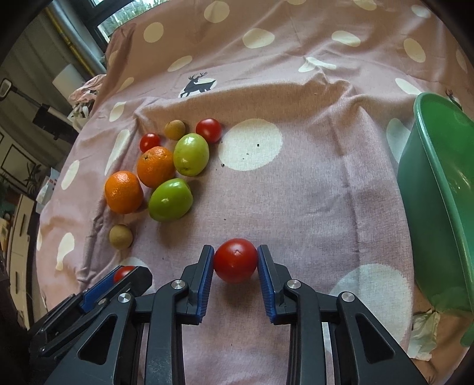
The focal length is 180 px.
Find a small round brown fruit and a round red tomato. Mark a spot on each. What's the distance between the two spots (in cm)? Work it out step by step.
Small round brown fruit: pixel (175, 130), depth ≈ 19.3 cm
Round red tomato: pixel (236, 259), depth ≈ 10.4 cm
Gap in the image plane ≈ 13.8 cm
Depth gap = 19.3 - 10.4 = 8.9 cm
Total distance = sqrt(gap in the image plane^2 + depth gap^2) = sqrt(13.8^2 + 8.9^2) = 16.4 cm
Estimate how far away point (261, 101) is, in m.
0.178
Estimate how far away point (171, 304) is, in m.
0.063
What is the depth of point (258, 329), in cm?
10.5
